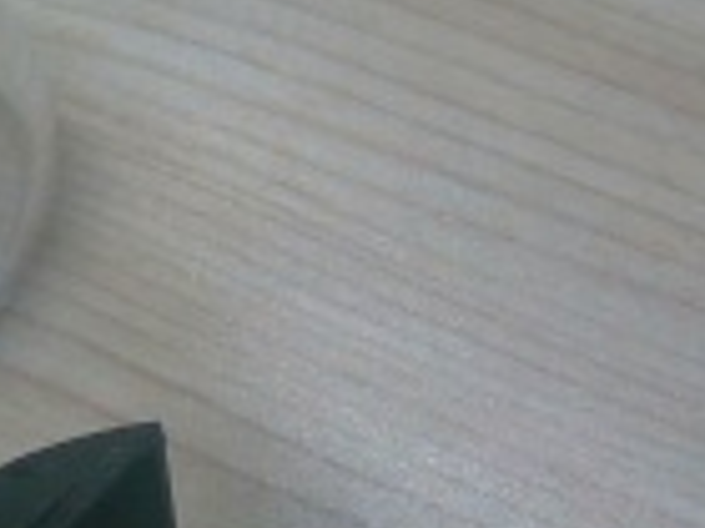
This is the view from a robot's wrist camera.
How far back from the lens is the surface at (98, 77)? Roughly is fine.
roughly 0.14 meters

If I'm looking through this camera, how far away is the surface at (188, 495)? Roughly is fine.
roughly 0.11 meters

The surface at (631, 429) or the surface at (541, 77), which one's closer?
the surface at (631, 429)

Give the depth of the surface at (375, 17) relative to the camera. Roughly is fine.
roughly 0.14 meters

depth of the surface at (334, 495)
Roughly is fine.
roughly 0.10 meters

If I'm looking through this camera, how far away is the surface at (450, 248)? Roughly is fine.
roughly 0.12 meters

